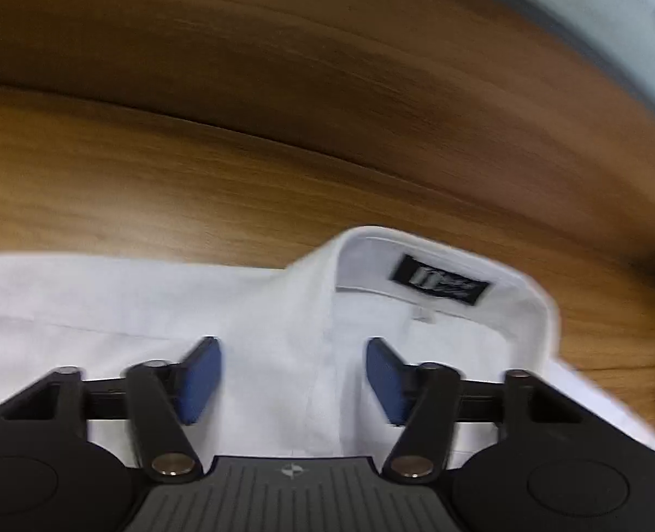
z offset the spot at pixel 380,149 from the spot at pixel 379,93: 3.9 cm
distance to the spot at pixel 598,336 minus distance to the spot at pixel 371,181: 4.1 cm
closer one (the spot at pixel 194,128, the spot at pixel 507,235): the spot at pixel 194,128
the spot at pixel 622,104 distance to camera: 16.0 cm
